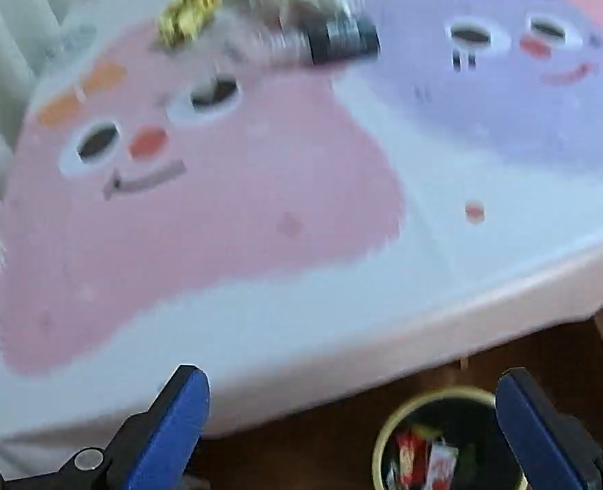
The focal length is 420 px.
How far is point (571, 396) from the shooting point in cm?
70.6

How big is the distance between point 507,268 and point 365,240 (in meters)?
0.105

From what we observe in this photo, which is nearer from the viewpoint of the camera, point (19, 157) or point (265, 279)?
point (265, 279)

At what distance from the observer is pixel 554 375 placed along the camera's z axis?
73.9 centimetres

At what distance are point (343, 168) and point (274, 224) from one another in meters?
0.074

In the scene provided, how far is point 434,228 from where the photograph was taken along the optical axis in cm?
29.7

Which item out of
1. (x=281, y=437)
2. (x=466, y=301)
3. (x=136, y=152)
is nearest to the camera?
(x=466, y=301)

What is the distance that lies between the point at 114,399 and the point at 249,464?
1.888ft

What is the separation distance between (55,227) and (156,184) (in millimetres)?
114

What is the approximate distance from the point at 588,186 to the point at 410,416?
18.30 inches

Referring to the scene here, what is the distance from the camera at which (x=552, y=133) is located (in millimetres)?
329

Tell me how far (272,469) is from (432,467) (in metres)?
0.318

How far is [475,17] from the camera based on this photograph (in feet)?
1.430

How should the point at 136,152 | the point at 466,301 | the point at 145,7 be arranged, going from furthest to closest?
the point at 145,7 → the point at 136,152 → the point at 466,301

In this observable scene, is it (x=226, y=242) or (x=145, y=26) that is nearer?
(x=226, y=242)

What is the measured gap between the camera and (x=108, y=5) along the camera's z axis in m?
0.603

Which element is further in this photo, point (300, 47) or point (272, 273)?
point (300, 47)

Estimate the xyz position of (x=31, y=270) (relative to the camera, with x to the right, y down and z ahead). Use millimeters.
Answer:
(-257, 21, 339)

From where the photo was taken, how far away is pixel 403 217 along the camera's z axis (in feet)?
1.002

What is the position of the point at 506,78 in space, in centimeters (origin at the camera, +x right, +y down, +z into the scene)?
(20.6, -17.4, 37.1)

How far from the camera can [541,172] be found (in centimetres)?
31.0

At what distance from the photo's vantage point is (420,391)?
774 millimetres

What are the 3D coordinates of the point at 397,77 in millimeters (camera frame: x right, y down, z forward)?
(91, -167, 385)
